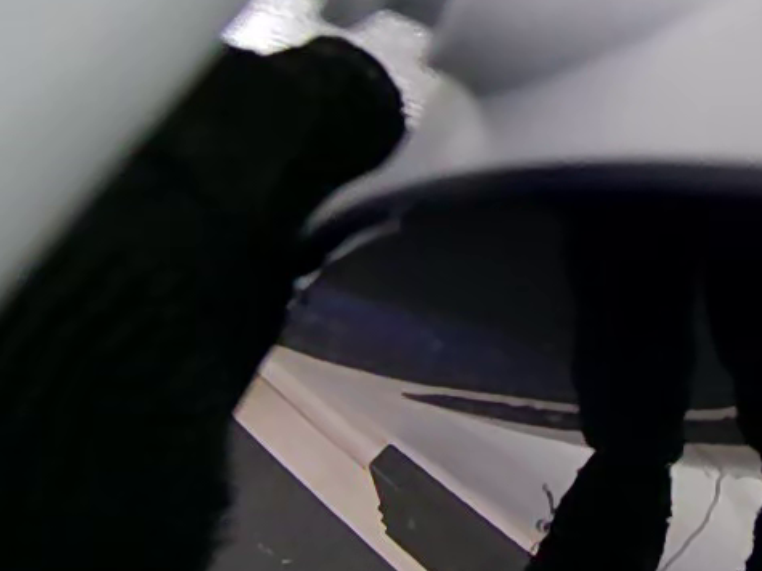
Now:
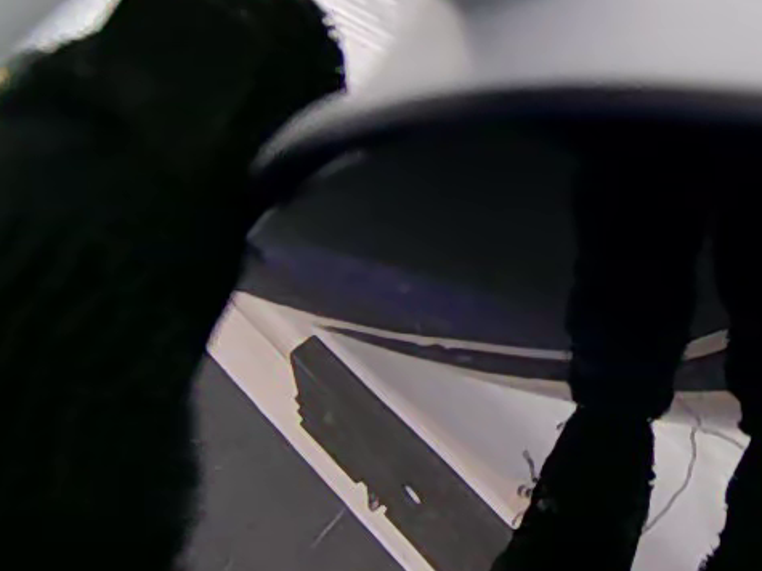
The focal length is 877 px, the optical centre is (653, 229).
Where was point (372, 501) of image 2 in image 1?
out of view
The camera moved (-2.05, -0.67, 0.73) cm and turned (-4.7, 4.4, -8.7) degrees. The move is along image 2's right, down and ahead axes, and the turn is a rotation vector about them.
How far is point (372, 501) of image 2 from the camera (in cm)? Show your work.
Match in image 1: out of view, so can't triangulate
Estimated depth ≈ 58.3 cm
